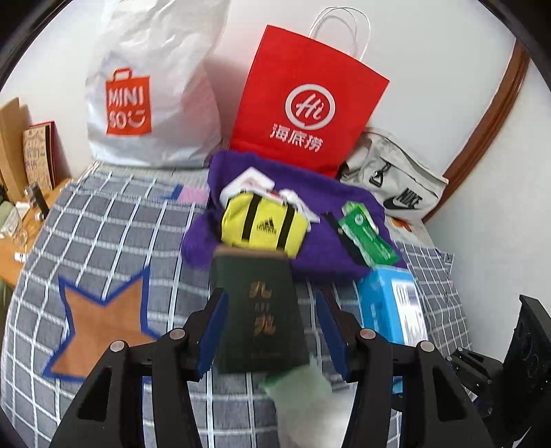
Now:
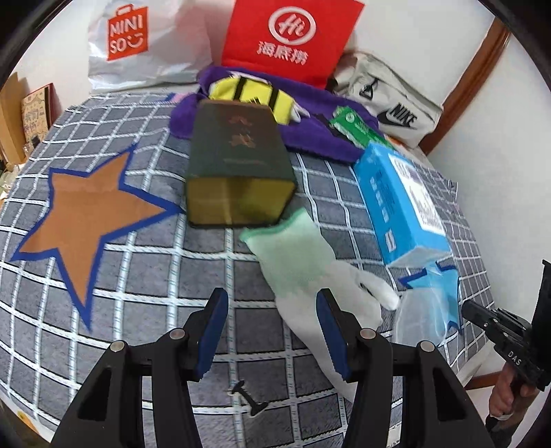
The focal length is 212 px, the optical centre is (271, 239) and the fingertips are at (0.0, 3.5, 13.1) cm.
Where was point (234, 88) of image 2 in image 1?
[246, 207]
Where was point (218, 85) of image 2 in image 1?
[230, 205]
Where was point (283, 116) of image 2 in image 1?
[296, 246]
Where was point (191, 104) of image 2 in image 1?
[204, 235]
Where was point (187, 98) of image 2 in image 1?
[198, 222]
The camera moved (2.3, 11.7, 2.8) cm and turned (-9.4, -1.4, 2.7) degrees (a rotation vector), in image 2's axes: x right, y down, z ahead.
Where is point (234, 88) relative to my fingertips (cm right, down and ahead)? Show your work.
Match in image 1: (246, 207)
Lens distortion: too large to triangulate
Estimated depth ≈ 22.2 cm
Right of the camera ≈ -5.0 cm
Down from the camera ≈ -19.8 cm
Offset = (right, down, depth) − fingertips = (-5.0, -19.8, 22.2) − (0.0, 3.5, 13.1) = (-5.0, -23.3, 9.1) cm
Between the fingers? no
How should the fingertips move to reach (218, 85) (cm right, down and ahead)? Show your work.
Match in image 1: (230, 205)
Lens distortion: too large to triangulate
Estimated depth ≈ 21.2 cm
Right of the camera ≈ -6.8 cm
Down from the camera ≈ -19.6 cm
Offset = (right, down, depth) − fingertips = (-6.8, -19.6, 21.2) − (0.0, 3.5, 13.1) = (-6.8, -23.1, 8.1) cm
Between the fingers? no
